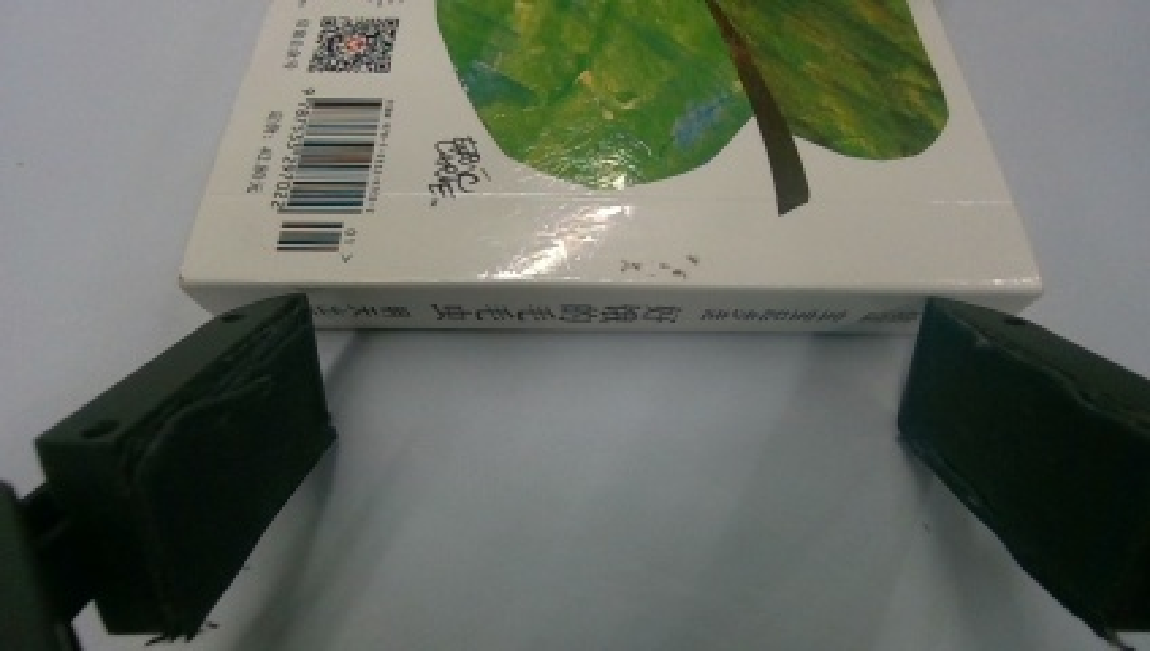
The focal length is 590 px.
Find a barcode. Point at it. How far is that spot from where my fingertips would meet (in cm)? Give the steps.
Where the fingertips would meet: pixel (628, 359), depth ≈ 11.2 cm
Barcode: pixel (337, 147), depth ≈ 8.6 cm
Ahead = object depth - fingertip depth = 8.6 - 11.2 = -2.6 cm
Right of the fingertips ≈ -4.5 cm
Down from the fingertips ≈ -3.3 cm
Distance = sqrt(ahead^2 + right^2 + down^2) = sqrt((-2.6)^2 + (-4.5)^2 + (-3.3)^2) = 6.2 cm
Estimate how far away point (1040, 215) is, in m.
0.112
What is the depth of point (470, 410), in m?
0.096
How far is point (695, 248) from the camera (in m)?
0.082
